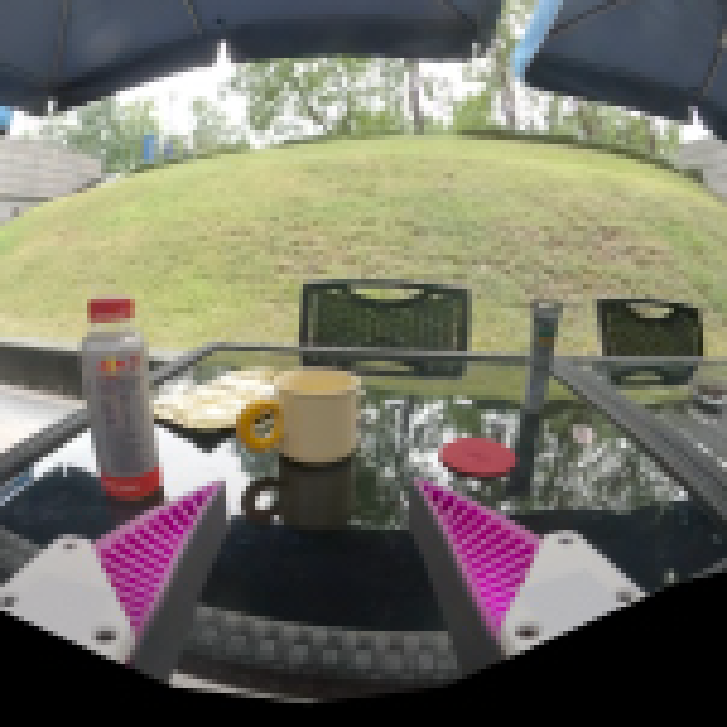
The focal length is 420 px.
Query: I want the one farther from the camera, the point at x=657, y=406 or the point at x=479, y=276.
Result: The point at x=479, y=276.
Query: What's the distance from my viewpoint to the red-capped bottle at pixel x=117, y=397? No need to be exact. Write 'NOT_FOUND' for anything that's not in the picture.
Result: 299 mm.
